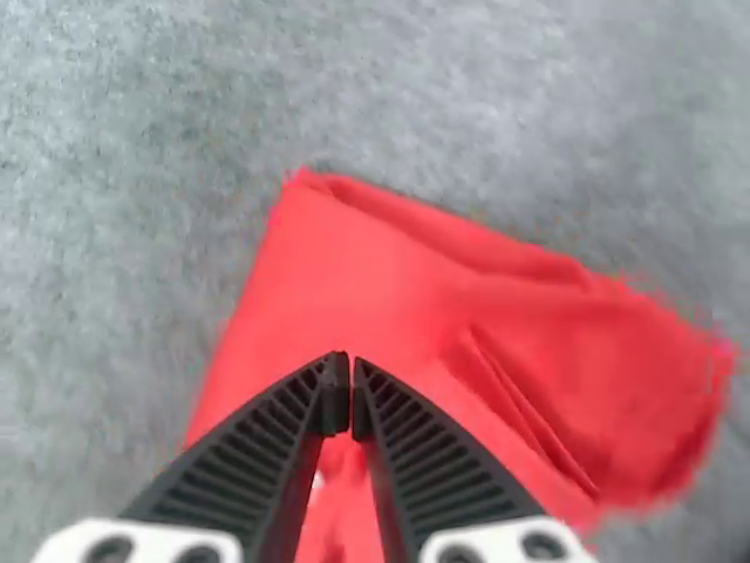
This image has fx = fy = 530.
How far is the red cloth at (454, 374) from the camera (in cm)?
21.3
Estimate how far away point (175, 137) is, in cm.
22.5
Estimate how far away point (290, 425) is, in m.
0.11
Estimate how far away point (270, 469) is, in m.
0.09
